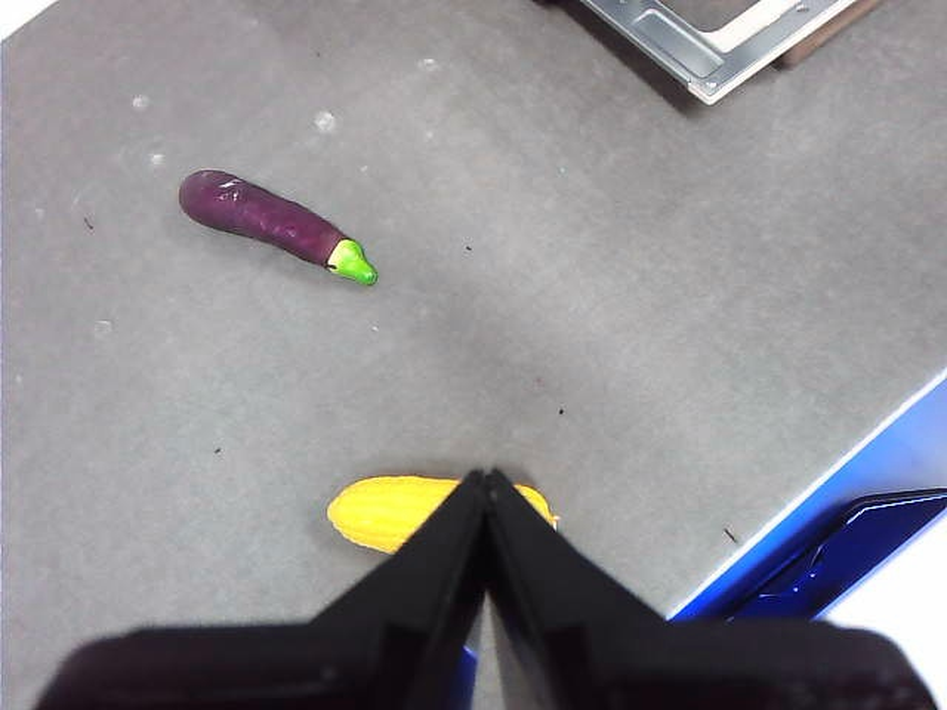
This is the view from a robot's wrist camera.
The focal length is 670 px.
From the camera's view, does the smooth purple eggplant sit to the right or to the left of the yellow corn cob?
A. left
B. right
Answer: A. left
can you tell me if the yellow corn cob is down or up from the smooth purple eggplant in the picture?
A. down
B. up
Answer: A. down
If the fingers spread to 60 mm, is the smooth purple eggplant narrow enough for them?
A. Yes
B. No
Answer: A. Yes
